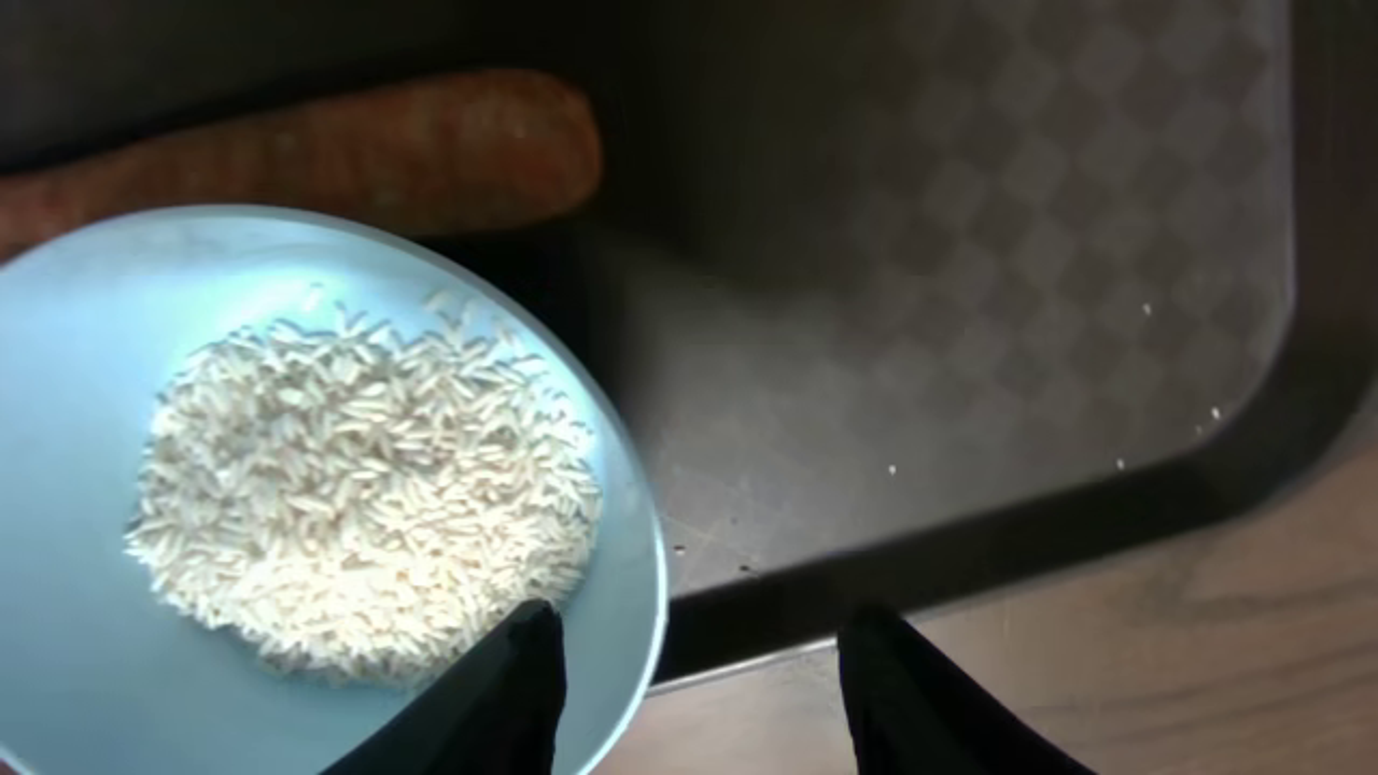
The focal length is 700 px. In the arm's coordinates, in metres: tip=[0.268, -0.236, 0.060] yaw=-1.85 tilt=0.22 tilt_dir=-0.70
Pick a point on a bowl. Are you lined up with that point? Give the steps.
Bowl: at (141, 692)
Spot straight below the gripper: (664, 464)
Gap right in the image ≈ -0.103 m
Gap up in the image ≈ -0.037 m
Image right, in the arm's axes = (cos(yaw), sin(yaw)) = (cos(-1.85), sin(-1.85)) = (-0.276, -0.961)
Image up, in the arm's axes = (-sin(yaw), cos(yaw)) = (0.961, -0.276)
Move = gap right * image right + gap up * image up = -0.103 * (-0.276, -0.961) + (-0.037) * (0.961, -0.276) = (-0.007, 0.109) m
Goal = tip + move = (0.268, -0.236) + (-0.007, 0.109) = (0.261, -0.127) m
Distance to move = sqrt((-0.007)^2 + 0.109^2) = 0.109 m
Lined up (within 0.02 m)? 0.109 >= 0.02, so no
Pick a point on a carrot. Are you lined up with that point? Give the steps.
Carrot: at (442, 153)
Spot straight below the gripper: (664, 464)
Gap right in the image ≈ -0.037 m
Gap up in the image ≈ 0.064 m
Image right, in the arm's axes = (cos(yaw), sin(yaw)) = (cos(-1.85), sin(-1.85)) = (-0.276, -0.961)
Image up, in the arm's axes = (-sin(yaw), cos(yaw)) = (0.961, -0.276)
Move = gap right * image right + gap up * image up = -0.037 * (-0.276, -0.961) + 0.064 * (0.961, -0.276) = (0.072, 0.018) m
Goal = tip + move = (0.268, -0.236) + (0.072, 0.018) = (0.340, -0.218) m
Distance to move = sqrt(0.072^2 + 0.018^2) = 0.074 m
Lined up (within 0.02 m)? 0.074 >= 0.02, so no
